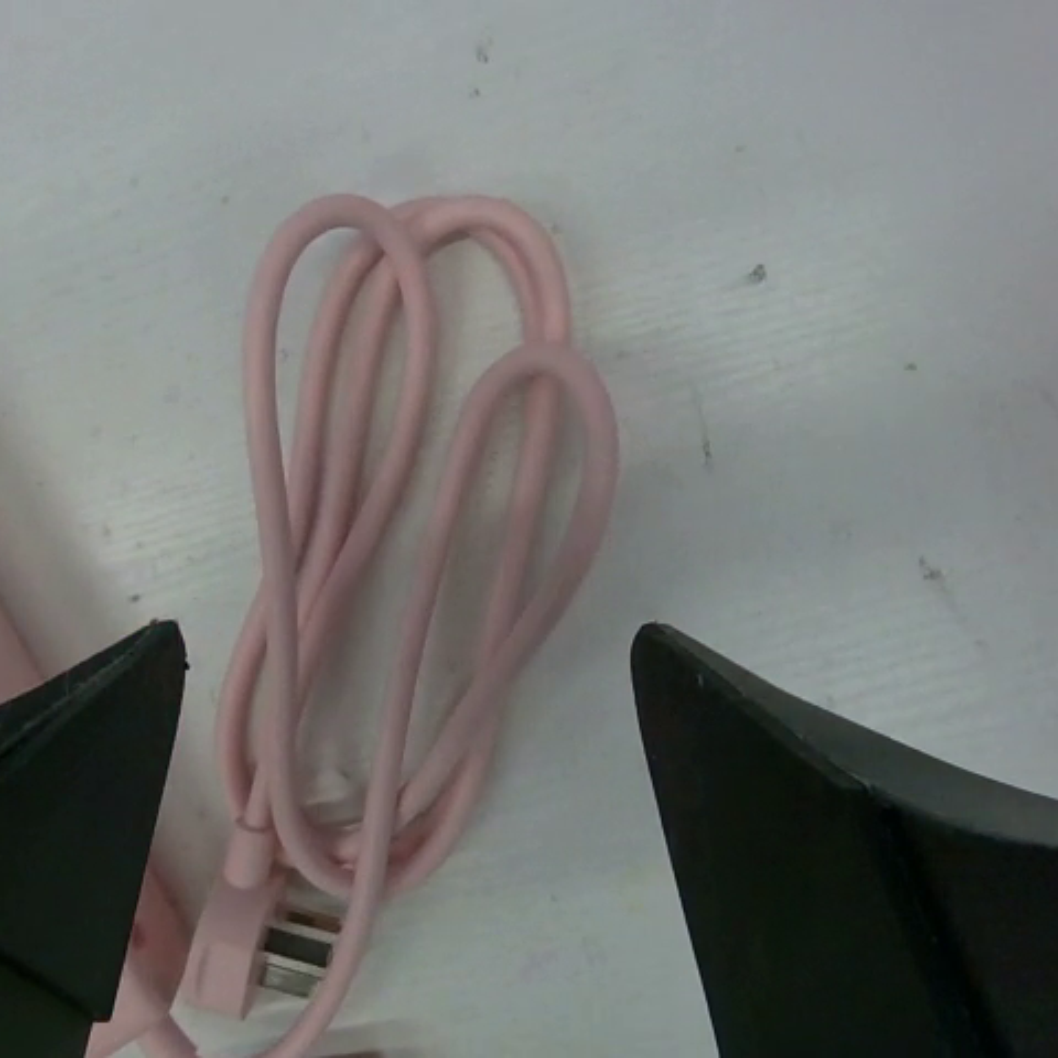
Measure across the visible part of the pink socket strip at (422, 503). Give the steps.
Actual span ~ 17.4 cm
Edges: (385, 895), (451, 197)
Apparent span = sqrt((451 - 385)**2 + (895 - 197)**2) = 701 px
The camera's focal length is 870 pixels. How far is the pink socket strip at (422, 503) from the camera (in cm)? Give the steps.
Depth = focal length * actual span / apparent span = 870 * 17.4 / 701 = 21.6 cm
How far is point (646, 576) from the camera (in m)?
0.216
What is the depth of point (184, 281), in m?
0.226
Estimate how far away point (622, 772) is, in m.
0.223
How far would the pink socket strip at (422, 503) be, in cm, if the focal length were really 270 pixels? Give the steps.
Depth = focal length * actual span / apparent span = 270 * 17.4 / 701 = 6.7 cm
